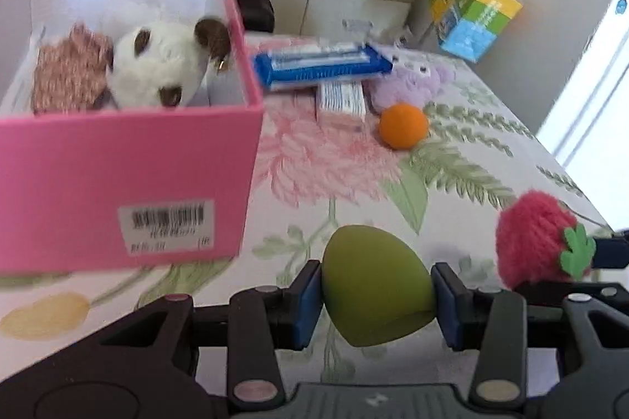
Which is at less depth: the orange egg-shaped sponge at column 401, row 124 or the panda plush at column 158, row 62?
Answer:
the panda plush
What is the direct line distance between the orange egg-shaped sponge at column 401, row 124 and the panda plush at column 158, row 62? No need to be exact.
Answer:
Best guess: 0.20 meters.
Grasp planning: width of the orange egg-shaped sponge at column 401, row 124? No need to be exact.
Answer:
About 0.04 meters across.
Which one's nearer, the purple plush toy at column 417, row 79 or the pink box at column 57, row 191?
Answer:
The pink box, it seems.
